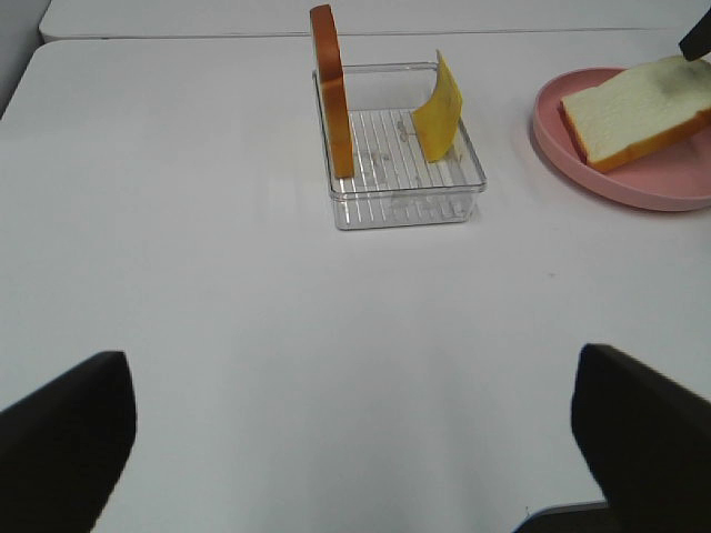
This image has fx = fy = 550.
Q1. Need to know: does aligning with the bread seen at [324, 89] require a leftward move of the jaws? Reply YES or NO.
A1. YES

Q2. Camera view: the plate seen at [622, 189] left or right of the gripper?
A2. The side of the gripper that the plate seen at [622, 189] is on is the right.

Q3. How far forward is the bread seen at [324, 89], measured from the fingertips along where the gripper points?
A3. The gripper's remaining advance to be level with the bread seen at [324, 89] is 0.358m.

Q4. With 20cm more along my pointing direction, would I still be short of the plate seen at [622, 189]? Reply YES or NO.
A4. YES

